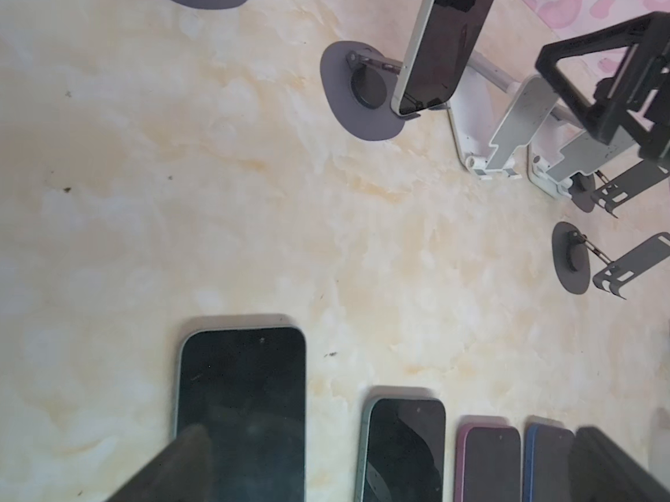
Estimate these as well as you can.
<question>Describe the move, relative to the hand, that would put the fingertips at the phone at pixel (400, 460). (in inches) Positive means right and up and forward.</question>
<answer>[+0.3, -6.6, +4.2]</answer>
